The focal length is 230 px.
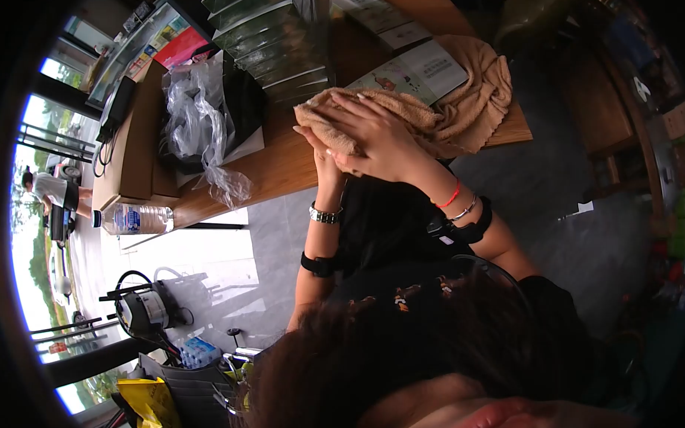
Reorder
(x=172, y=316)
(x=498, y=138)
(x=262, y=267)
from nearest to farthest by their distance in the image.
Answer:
1. (x=498, y=138)
2. (x=262, y=267)
3. (x=172, y=316)

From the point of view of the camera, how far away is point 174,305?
1.347 metres

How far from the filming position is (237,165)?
0.419 meters

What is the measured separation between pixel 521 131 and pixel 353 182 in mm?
458

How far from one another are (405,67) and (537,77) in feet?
5.581

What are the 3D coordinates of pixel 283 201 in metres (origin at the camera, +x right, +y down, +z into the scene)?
(-0.315, -0.069, 1.193)

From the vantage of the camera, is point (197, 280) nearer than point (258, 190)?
No

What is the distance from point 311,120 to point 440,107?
0.706ft

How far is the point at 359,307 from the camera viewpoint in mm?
235

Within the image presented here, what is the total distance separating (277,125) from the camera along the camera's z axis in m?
0.392

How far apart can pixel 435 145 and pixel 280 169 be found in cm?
26.5

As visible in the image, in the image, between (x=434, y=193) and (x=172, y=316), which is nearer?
(x=434, y=193)

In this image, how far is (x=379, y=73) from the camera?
1.023 ft

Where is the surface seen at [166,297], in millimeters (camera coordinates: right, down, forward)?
(-1477, 680, 1380)

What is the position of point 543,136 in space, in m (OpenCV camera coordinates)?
(1.280, -0.512, 0.972)

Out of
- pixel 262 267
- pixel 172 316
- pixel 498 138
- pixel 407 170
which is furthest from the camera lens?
pixel 172 316

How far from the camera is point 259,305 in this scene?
1.211m

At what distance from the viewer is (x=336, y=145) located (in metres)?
0.276

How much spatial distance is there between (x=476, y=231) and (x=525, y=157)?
3.745 ft

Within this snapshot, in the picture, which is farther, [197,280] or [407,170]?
[197,280]

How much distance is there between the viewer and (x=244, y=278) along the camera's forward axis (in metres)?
1.212

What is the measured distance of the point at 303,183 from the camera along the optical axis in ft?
1.271

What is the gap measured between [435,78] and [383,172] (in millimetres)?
206
